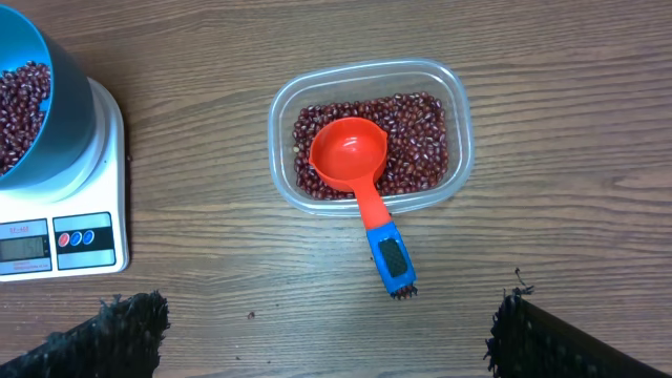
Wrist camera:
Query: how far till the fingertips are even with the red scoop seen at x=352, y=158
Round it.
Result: Roughly 8in.
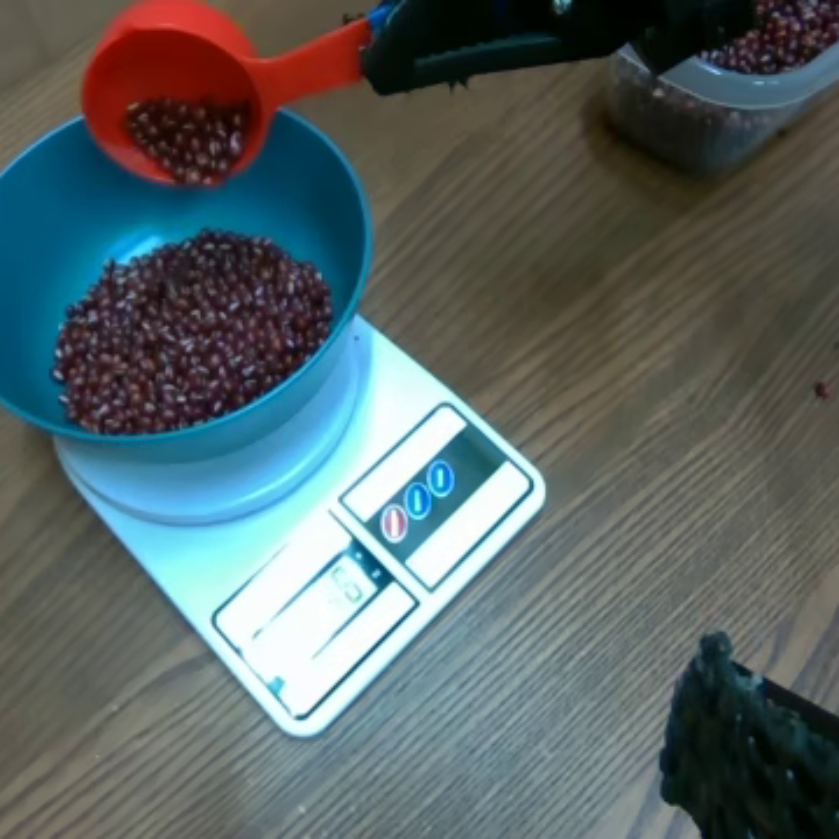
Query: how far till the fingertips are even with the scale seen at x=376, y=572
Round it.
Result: Roughly 7in.
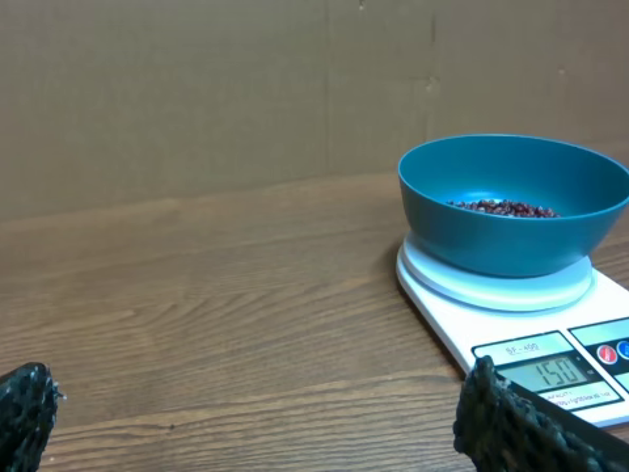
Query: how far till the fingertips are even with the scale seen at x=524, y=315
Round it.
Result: Roughly 7in.
